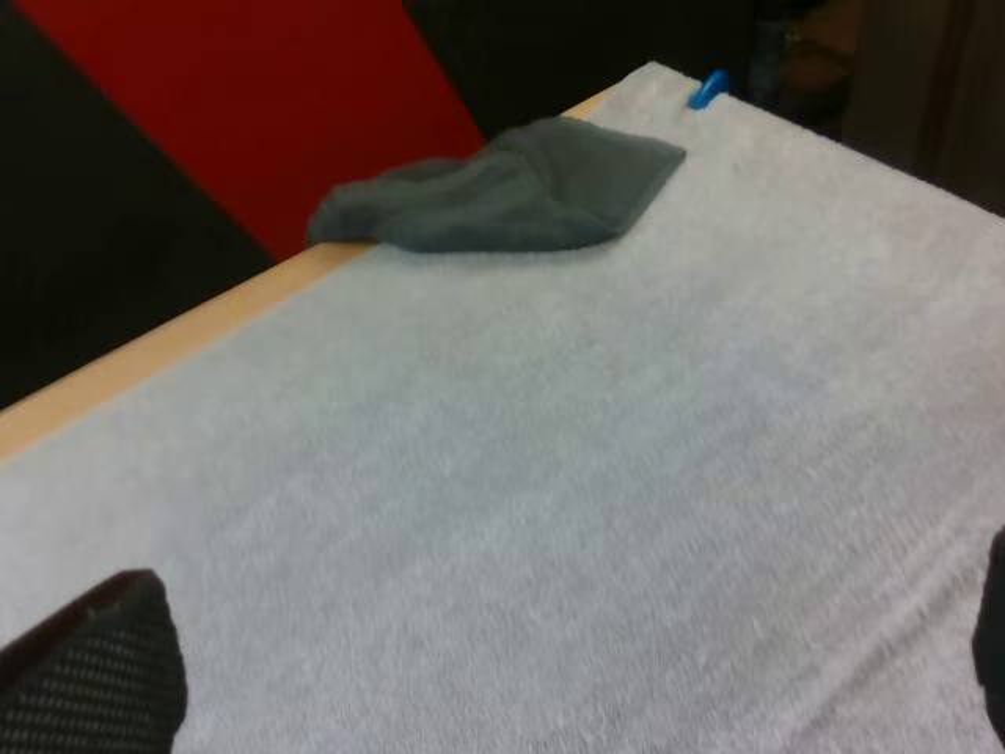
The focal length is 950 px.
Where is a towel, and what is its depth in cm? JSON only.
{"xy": [556, 184], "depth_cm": 71.7}
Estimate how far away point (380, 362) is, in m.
0.62
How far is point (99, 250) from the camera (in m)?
0.91
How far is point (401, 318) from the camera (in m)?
0.65
